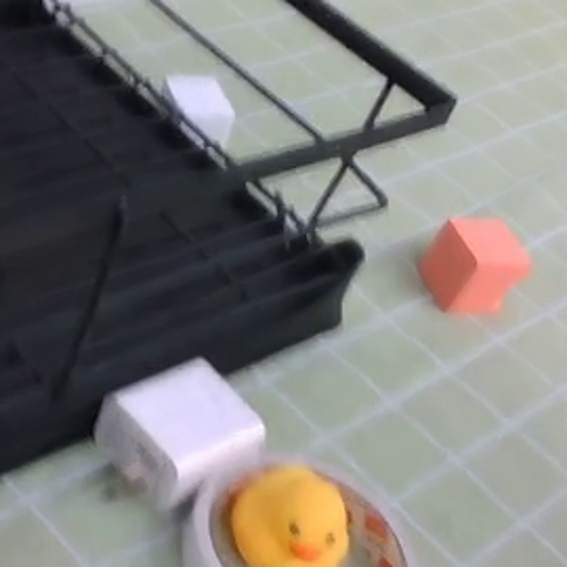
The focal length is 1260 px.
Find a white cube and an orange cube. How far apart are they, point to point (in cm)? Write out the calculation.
White cube: pixel (175, 429), depth: about 52.7 cm
Orange cube: pixel (473, 261), depth: about 66.1 cm
Gap in the image plane: about 17.8 cm
Depth gap = 66.1 - 52.7 = 13.4 cm
Straight-line distance = sqrt(gap in the image plane^2 + depth gap^2) = sqrt(17.8^2 + 13.4^2) = 22.3 cm
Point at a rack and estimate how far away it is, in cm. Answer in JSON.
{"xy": [26, 240], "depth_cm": 42.3}
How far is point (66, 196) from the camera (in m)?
0.622
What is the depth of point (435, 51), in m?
0.900
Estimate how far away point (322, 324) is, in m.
0.621
